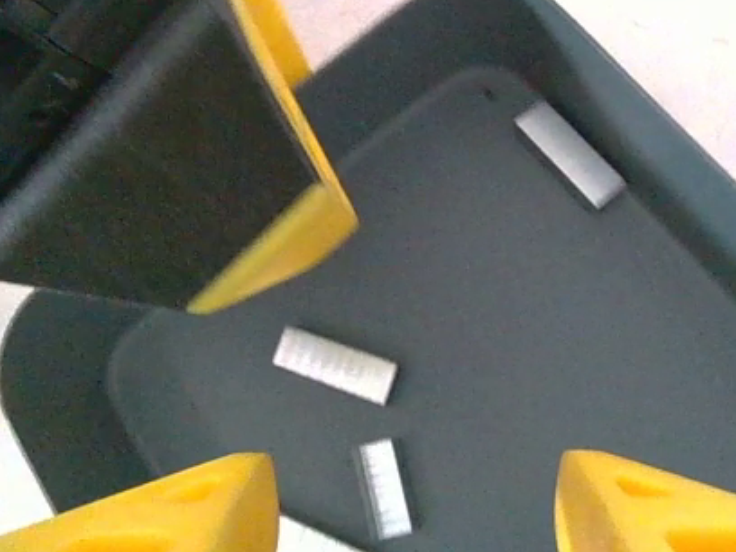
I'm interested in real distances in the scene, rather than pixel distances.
**Question:** How far do you reckon point x=648, y=318 is from point x=551, y=314?
**Answer:** Approximately 0.027 metres

**Question:** Guess how far point x=648, y=318 is from the lens.
**Answer:** Approximately 0.201 metres

**Question:** Verify: point x=172, y=27 has smaller depth from the camera than point x=466, y=107.
**Answer:** Yes

**Question:** Point x=224, y=64 from point x=172, y=27, distance?
**Answer:** Approximately 0.009 metres

